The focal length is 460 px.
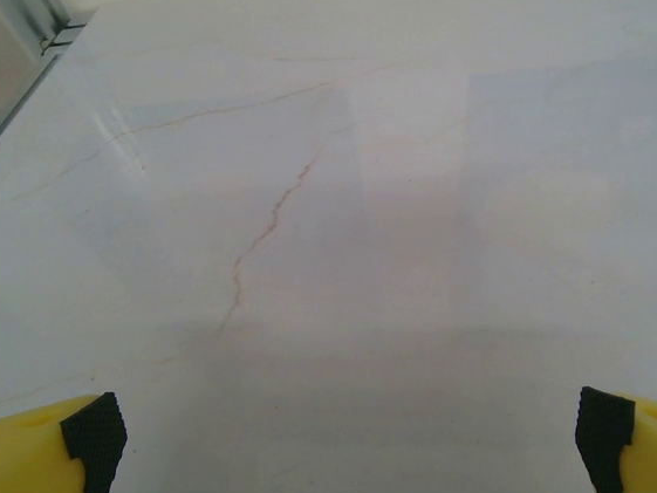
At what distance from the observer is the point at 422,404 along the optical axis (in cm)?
15.0

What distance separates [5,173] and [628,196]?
12.78 inches

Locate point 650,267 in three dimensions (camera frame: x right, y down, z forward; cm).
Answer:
(11.9, 0.8, 16.6)

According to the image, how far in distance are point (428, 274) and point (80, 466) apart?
5.19 inches

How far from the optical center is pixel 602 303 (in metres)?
0.161

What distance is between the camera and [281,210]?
21.5 centimetres

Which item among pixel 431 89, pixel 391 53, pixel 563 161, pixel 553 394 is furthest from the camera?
pixel 391 53

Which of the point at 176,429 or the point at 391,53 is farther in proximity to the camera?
the point at 391,53

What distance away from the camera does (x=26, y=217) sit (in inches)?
9.54

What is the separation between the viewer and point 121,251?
216 millimetres

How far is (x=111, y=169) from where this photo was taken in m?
0.256

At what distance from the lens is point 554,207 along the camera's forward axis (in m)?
0.189

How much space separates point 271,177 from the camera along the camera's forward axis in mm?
230

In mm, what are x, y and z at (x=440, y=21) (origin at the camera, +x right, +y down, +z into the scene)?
(73, -146, 296)

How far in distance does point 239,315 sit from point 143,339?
4.0cm

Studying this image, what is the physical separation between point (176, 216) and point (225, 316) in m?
0.067

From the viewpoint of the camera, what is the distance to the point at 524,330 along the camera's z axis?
0.160m

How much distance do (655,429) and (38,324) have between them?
0.710 ft

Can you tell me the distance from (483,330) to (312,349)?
6.2 centimetres

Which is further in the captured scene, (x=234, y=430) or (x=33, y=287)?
(x=33, y=287)

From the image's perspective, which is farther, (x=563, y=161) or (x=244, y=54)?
(x=244, y=54)

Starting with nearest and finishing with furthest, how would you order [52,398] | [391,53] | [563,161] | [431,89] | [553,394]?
[553,394] < [52,398] < [563,161] < [431,89] < [391,53]

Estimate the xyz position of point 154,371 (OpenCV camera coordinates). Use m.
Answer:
(-0.066, 0.047, 0.175)
